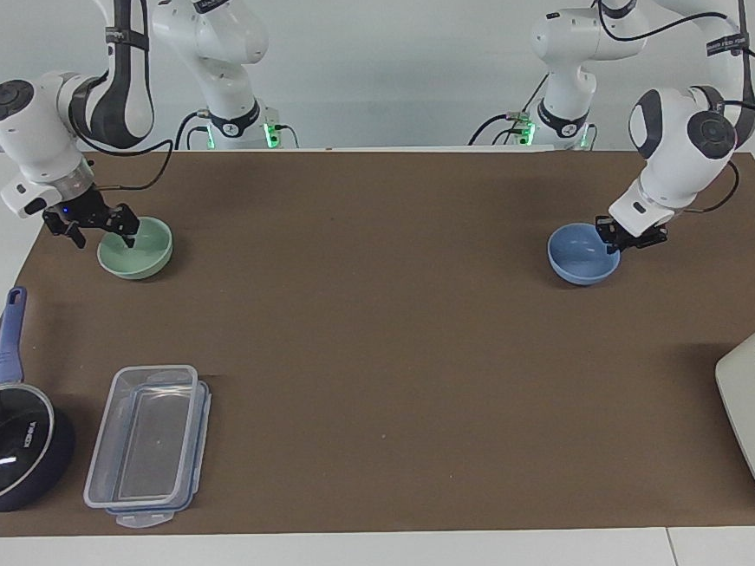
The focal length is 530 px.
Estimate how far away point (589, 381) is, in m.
0.93
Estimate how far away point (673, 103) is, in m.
0.78
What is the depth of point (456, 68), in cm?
179.7
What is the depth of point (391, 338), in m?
0.97
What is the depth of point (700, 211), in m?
1.16
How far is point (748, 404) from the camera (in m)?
0.83
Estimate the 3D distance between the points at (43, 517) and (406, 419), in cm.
55.9
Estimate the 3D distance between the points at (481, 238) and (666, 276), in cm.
37.1
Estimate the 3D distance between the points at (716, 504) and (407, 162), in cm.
86.3
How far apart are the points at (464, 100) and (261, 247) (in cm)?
111.6
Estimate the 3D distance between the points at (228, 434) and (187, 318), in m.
0.24
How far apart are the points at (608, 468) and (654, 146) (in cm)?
50.6
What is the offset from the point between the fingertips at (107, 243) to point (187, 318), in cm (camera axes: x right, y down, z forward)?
16.6, 13.9, -3.3
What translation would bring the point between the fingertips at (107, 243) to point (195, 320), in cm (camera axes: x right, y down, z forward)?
18.1, 14.2, -3.5
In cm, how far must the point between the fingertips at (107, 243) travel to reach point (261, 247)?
28.4
